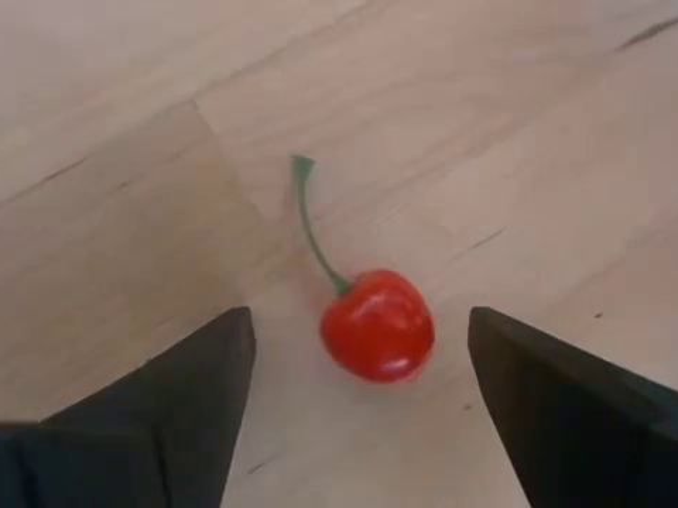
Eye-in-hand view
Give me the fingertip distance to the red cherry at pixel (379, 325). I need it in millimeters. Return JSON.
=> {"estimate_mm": 14}
